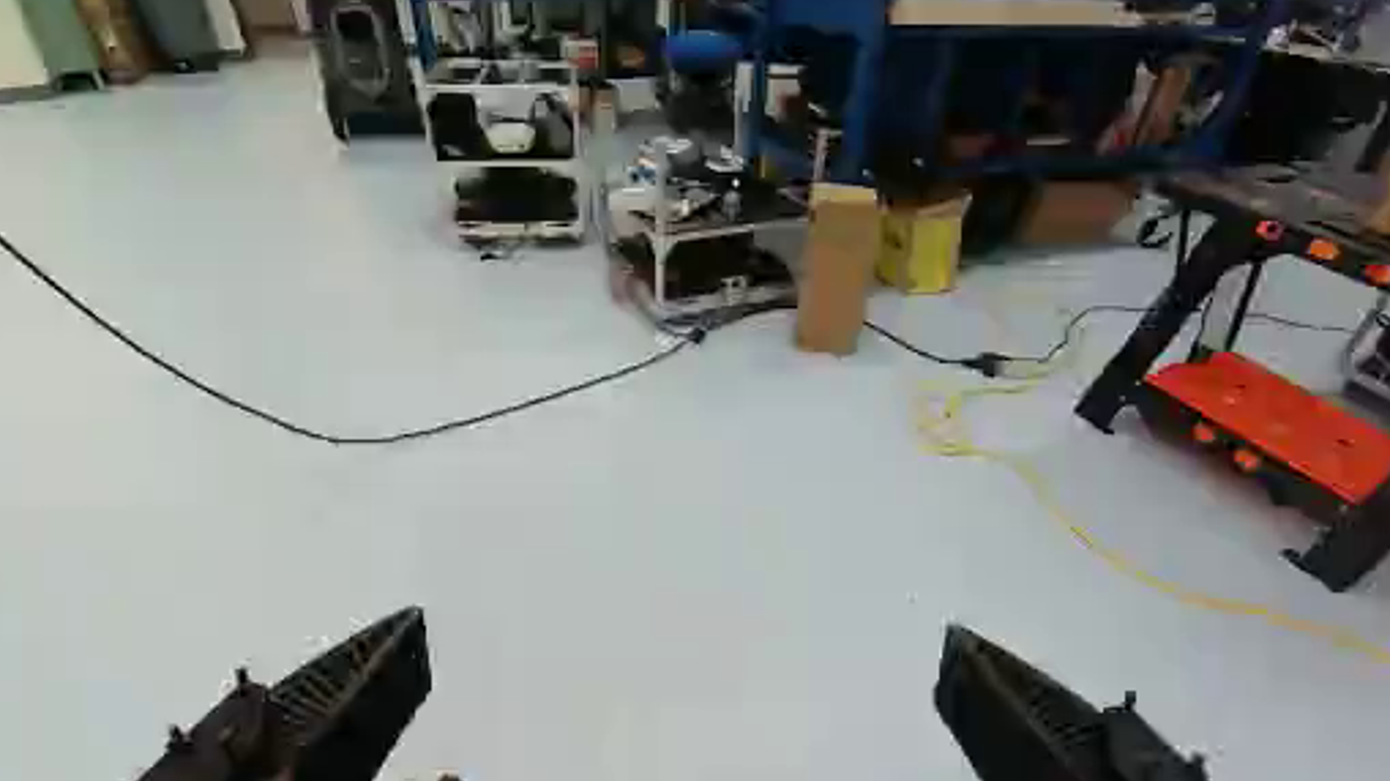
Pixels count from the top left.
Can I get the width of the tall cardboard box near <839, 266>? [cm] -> approx. 20 cm
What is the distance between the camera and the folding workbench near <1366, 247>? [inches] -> approx. 35 in
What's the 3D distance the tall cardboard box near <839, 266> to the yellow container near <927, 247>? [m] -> approx. 0.59 m
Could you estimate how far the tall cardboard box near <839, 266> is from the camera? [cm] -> approx. 180 cm
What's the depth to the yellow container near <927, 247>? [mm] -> approx. 2189 mm
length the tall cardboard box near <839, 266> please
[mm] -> approx. 452 mm
